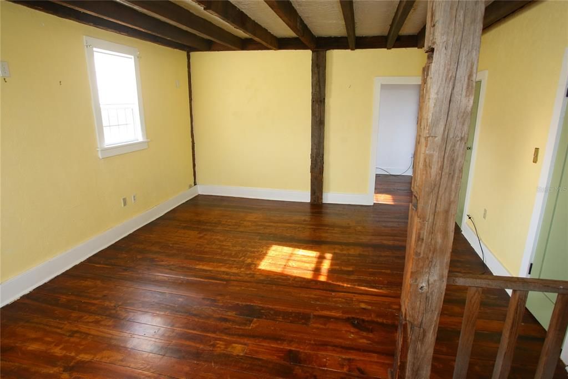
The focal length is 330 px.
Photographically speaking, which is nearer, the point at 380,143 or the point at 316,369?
the point at 316,369

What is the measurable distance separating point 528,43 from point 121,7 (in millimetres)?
3817

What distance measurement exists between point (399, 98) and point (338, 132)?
9.28ft

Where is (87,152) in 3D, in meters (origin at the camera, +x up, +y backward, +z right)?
(0.40, -3.66, -2.14)

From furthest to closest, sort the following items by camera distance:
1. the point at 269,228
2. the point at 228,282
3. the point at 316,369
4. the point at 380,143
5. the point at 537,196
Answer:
the point at 380,143 → the point at 269,228 → the point at 228,282 → the point at 537,196 → the point at 316,369

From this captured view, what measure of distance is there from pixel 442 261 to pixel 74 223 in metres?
3.55

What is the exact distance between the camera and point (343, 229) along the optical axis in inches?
178

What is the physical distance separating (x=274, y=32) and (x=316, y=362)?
4.10 m

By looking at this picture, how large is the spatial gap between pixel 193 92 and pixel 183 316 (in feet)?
13.5

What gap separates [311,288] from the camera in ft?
10.2

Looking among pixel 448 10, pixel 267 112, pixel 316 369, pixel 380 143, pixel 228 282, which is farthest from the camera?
pixel 380 143

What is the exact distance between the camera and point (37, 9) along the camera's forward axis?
295 centimetres

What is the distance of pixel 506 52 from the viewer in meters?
3.33

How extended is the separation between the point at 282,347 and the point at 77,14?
365 cm

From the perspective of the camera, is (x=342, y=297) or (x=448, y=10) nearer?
(x=448, y=10)

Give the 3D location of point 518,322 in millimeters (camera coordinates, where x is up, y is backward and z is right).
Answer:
(-627, -1584, 1110)

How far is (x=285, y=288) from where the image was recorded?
3.10 metres

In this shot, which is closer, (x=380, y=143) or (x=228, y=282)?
(x=228, y=282)

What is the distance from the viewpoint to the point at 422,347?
66.7 inches

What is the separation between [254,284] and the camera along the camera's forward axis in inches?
125

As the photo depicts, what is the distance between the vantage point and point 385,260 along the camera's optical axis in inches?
142

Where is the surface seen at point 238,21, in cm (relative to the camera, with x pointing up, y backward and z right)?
(175, -348, -47)

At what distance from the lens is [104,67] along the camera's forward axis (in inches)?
155
